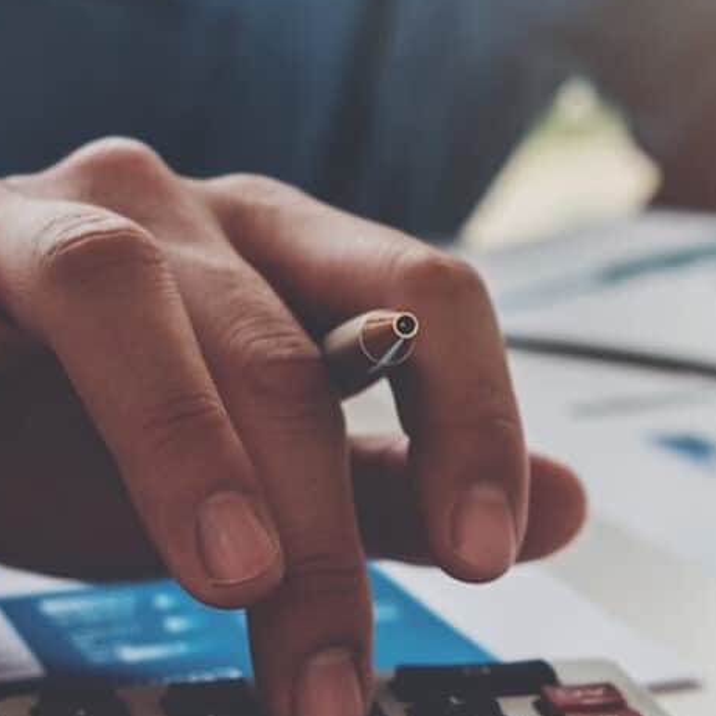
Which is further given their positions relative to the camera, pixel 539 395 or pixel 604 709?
pixel 539 395

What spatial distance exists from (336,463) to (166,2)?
65 cm

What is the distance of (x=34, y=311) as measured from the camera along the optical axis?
371 mm

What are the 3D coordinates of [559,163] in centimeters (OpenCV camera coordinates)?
(21, -21, 195)

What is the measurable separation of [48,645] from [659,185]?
783 millimetres

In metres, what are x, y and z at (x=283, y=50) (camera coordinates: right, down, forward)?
(-0.04, -0.17, 1.04)

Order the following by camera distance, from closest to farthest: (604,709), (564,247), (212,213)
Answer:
(604,709) < (212,213) < (564,247)

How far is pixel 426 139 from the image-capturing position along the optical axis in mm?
1156

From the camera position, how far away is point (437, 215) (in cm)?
120

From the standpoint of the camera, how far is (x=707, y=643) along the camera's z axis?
1.47 ft

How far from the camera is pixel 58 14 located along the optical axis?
962mm

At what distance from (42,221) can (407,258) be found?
81 mm

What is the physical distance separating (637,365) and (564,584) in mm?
256

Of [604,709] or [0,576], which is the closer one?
[604,709]

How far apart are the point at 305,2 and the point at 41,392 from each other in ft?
2.09

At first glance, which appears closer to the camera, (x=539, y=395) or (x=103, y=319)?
(x=103, y=319)

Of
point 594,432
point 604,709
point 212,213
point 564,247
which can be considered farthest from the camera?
point 564,247

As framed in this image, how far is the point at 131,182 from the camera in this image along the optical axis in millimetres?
434

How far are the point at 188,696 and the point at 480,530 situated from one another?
7cm

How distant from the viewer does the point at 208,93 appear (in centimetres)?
102

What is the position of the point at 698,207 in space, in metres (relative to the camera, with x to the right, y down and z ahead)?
(0.20, -0.09, 1.10)

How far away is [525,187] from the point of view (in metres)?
1.76

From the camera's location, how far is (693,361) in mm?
725
